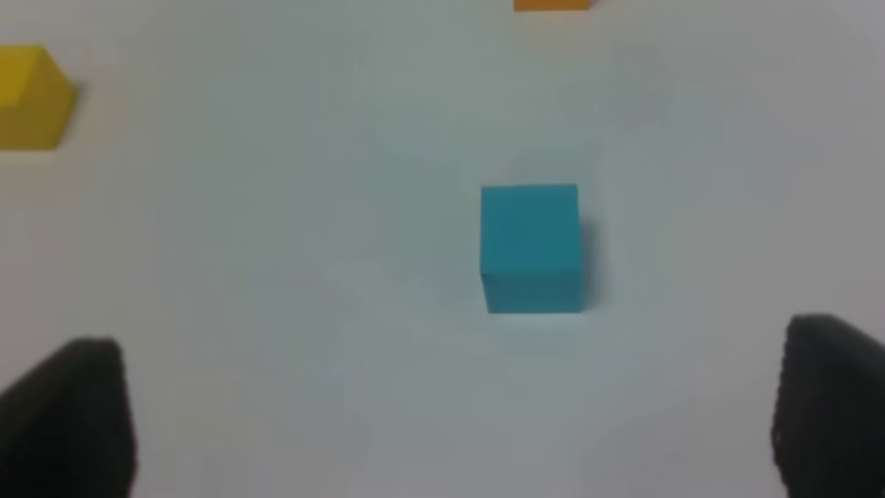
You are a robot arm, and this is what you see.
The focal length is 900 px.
**Question:** Please find the distance between the sky-blue cube @ x=532, y=235 and the gripper's fingertips. Give it in mm. Format: JSON
**Answer:** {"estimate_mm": 244}

**Question:** Please find the distance between the yellow block @ x=14, y=98 and the gripper's fingertips. Give it in mm. Format: JSON
**Answer:** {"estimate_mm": 379}

